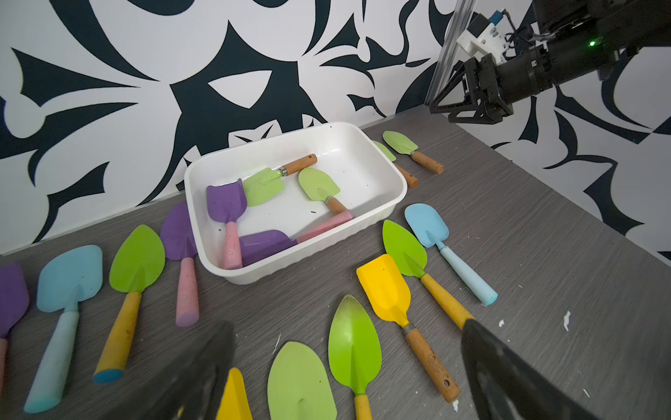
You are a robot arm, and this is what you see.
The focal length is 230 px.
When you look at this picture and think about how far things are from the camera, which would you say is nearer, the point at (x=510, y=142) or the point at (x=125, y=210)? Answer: The point at (x=125, y=210).
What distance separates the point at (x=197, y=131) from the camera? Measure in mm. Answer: 453 millimeters.
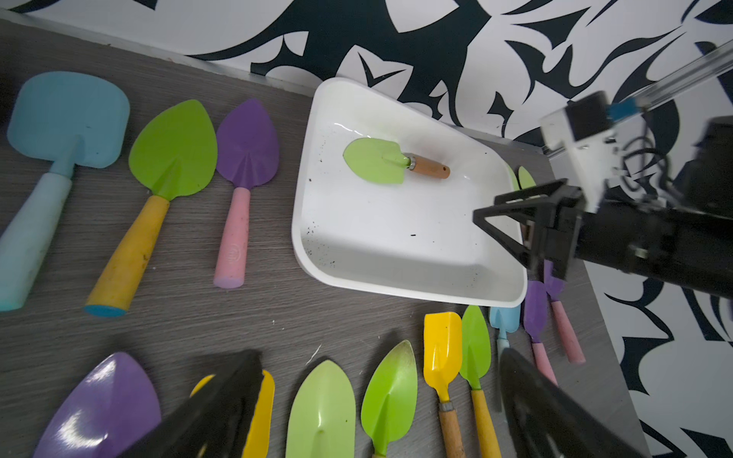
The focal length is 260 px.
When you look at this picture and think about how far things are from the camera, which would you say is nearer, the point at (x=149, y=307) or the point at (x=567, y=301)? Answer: The point at (x=149, y=307).
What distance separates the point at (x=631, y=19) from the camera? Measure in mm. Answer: 406 millimeters.
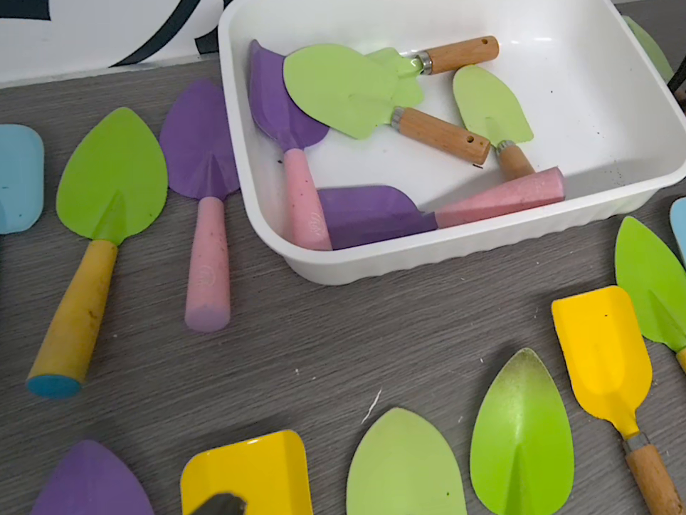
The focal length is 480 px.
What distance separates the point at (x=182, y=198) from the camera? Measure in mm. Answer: 417 millimeters.
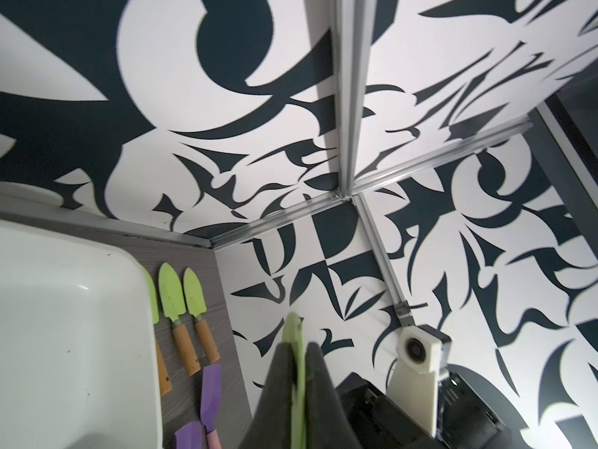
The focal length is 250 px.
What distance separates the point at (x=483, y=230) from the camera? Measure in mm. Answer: 678 millimeters.
